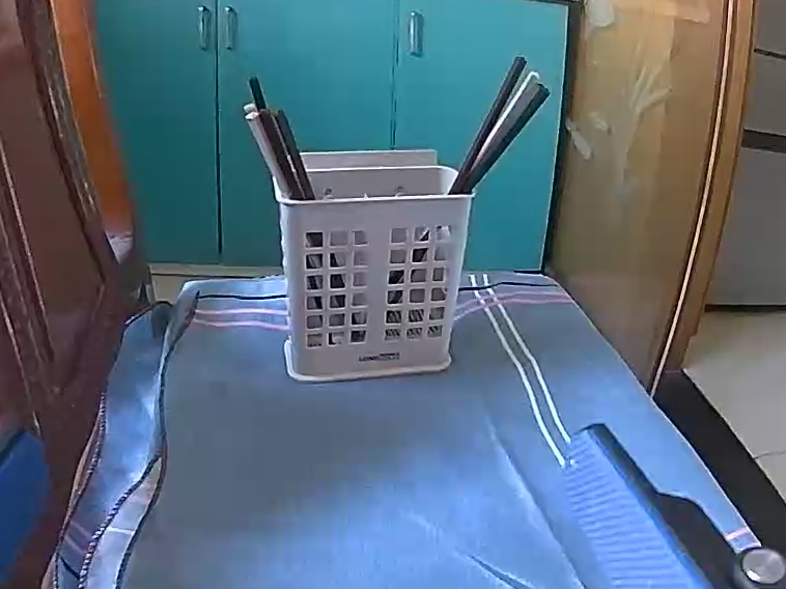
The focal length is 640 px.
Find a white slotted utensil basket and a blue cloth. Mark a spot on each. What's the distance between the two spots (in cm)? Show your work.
White slotted utensil basket: at (372, 256), depth ~ 46.4 cm
Blue cloth: at (401, 584), depth ~ 31.1 cm
Offset in the image plane ~ 17.8 cm
Depth offset = 46.4 - 31.1 = 15.3 cm
Distance = sqrt(offset in the image plane**2 + depth offset**2) = sqrt(17.8**2 + 15.3**2) = 23.5 cm
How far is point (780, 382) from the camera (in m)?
1.178
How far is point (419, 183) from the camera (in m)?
0.509
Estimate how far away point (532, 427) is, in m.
0.430
